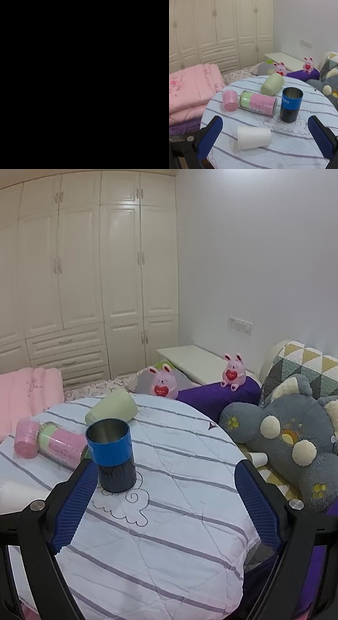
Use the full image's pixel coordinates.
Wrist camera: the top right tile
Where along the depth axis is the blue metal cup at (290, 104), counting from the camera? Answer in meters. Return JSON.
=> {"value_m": 0.28}
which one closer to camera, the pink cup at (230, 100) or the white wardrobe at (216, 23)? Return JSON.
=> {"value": "pink cup"}
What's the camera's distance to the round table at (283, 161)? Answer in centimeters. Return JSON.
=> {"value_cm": 21}
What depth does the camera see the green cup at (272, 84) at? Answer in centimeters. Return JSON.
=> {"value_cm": 44}
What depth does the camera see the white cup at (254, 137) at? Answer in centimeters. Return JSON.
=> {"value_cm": 23}
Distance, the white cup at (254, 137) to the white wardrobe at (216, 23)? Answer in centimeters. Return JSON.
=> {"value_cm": 195}
